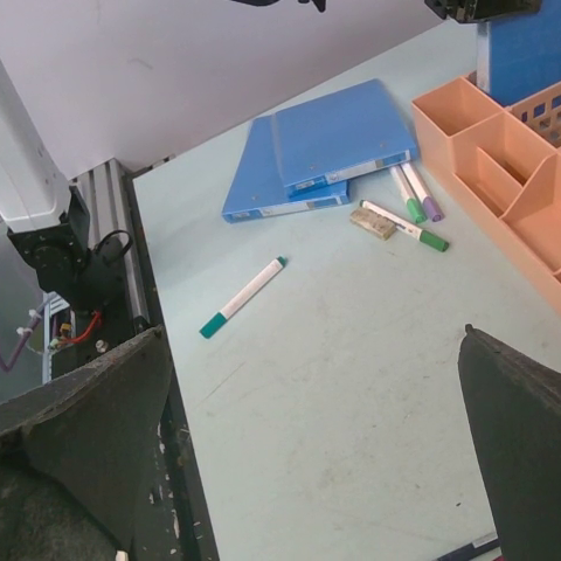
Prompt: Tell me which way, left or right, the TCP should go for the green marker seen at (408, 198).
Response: I'm going with right.

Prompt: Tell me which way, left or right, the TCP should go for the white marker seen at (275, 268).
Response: I'm going with left.

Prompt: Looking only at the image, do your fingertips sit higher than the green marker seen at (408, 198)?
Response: No.

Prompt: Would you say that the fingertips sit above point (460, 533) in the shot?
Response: Yes.

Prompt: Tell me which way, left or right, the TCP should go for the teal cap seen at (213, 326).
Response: I'm going with left.

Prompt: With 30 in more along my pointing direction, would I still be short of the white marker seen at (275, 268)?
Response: no

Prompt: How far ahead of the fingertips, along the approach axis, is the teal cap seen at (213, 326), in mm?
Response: 222 mm from the fingertips.

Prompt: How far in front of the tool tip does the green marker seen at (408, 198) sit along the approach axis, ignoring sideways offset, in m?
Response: The green marker seen at (408, 198) is 0.349 m ahead.

